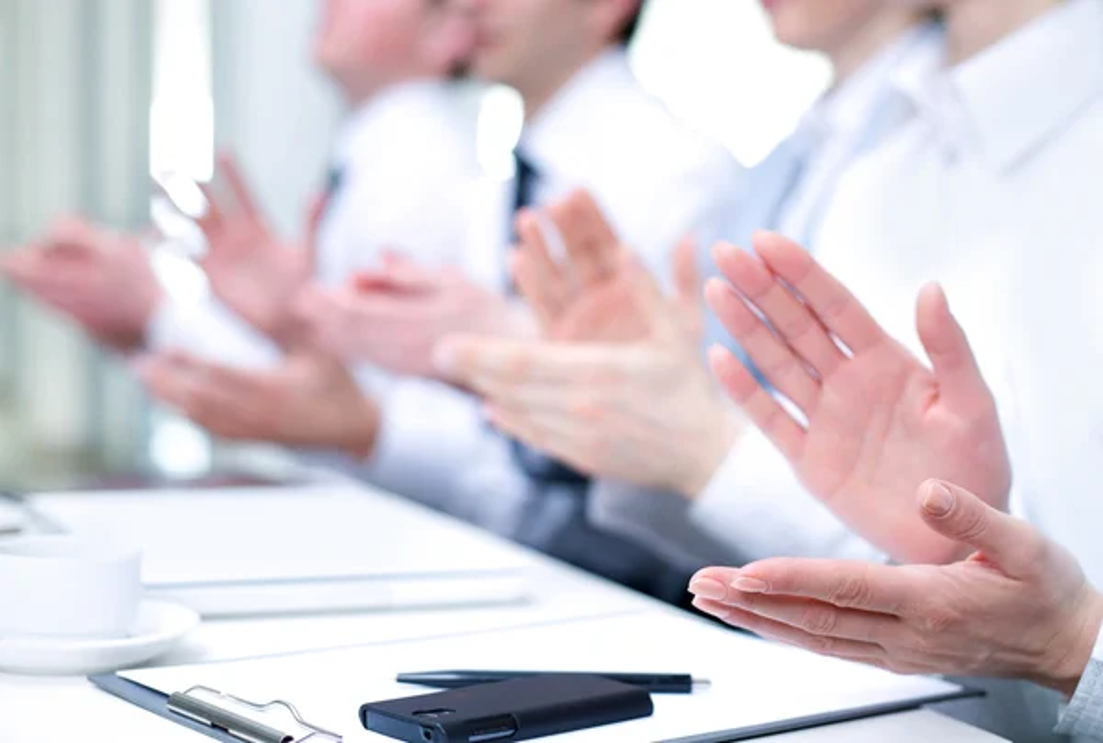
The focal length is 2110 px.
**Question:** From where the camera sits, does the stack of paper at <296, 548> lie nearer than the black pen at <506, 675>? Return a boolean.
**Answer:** false

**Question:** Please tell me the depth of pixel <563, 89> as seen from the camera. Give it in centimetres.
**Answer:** approximately 184.3cm

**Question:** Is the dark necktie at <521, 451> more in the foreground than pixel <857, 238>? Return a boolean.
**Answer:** false

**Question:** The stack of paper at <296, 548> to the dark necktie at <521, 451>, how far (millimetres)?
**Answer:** approximately 509mm

